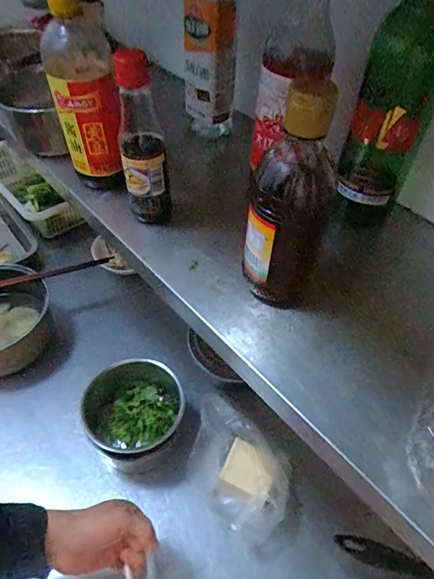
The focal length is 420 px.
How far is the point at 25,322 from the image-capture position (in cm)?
83.3

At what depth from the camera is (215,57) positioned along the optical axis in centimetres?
52.0

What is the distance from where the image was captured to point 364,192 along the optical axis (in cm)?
44.9

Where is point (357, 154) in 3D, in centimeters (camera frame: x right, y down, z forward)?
(14.4, -13.8, 43.1)

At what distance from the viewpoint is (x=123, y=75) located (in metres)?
0.373

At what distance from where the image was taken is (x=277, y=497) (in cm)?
61.9

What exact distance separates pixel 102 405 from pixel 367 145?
1.797ft

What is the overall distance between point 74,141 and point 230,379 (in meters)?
0.450

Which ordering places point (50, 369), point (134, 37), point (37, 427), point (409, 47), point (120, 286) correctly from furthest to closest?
point (120, 286) → point (50, 369) → point (37, 427) → point (134, 37) → point (409, 47)

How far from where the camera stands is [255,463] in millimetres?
617

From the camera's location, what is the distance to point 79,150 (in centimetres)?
47.7

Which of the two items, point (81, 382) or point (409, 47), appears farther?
point (81, 382)

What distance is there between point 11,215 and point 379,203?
84.2 centimetres

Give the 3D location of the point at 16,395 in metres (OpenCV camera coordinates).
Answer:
(-0.360, 0.190, 0.755)

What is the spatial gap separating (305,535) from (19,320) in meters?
0.646

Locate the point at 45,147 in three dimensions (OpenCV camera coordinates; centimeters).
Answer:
(-23.2, -19.2, 57.0)

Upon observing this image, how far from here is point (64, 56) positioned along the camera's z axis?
1.513 feet

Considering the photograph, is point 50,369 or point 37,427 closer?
point 37,427

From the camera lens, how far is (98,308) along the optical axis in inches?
34.86

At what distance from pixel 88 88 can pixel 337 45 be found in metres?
0.248

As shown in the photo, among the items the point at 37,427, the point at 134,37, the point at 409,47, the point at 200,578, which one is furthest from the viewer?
the point at 37,427

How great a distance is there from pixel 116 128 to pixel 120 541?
45.4 cm

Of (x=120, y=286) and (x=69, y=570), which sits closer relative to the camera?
(x=69, y=570)
